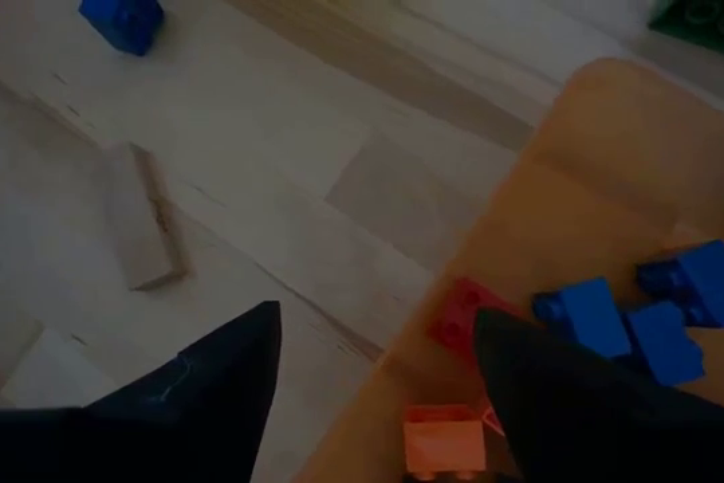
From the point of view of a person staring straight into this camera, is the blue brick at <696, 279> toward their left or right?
Left

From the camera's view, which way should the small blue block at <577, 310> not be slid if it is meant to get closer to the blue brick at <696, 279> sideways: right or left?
Left

